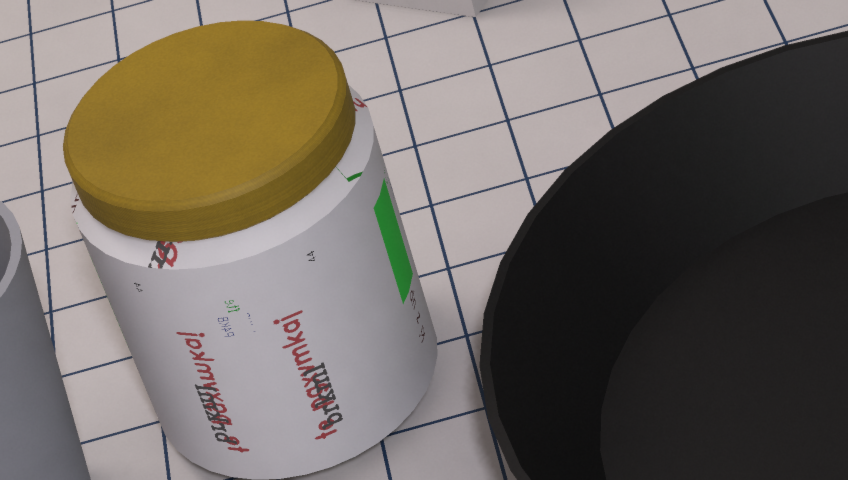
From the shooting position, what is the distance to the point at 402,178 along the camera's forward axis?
0.804 m

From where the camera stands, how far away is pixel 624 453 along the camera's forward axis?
685 millimetres

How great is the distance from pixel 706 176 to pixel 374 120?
141mm

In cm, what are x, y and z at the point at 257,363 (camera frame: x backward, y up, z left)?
(-67.3, -3.5, 4.7)

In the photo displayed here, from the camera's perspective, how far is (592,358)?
0.706m

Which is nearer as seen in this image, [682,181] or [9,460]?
[9,460]

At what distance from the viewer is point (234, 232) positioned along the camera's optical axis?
64.9 centimetres

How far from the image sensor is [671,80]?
81.2 cm

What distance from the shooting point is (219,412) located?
2.262ft

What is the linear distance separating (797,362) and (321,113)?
15.9cm

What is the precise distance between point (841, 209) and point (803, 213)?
0.012 meters

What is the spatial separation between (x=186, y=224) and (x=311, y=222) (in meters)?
0.034

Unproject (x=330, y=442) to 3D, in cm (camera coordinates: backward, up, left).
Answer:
(-69.8, -5.9, 2.7)

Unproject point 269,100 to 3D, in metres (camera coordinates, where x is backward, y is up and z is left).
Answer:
(-0.664, 0.039, 0.043)

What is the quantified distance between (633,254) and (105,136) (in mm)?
166

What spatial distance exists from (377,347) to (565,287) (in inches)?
2.36

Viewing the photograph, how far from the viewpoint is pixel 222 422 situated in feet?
2.271

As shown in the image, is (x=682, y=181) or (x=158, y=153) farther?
(x=682, y=181)

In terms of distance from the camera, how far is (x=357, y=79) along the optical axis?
0.850 metres

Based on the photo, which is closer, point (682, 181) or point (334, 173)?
point (334, 173)

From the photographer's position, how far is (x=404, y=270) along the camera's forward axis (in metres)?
0.698
